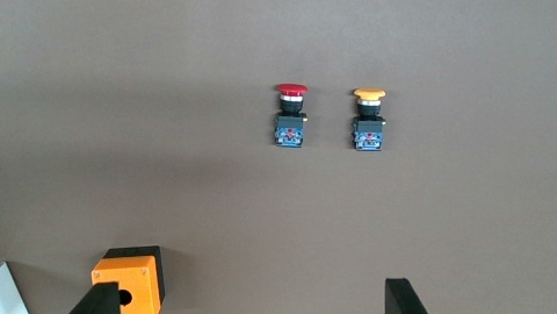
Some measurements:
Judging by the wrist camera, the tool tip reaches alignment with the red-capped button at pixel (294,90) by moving up.
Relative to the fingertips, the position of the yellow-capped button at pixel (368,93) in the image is higher.
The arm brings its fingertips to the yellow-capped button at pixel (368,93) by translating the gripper 122 millimeters to the right, 51 millimeters up and 406 millimeters forward.
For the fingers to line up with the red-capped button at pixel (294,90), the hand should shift 29 millimeters to the right.
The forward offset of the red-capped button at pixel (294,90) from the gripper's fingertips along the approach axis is 401 millimeters.
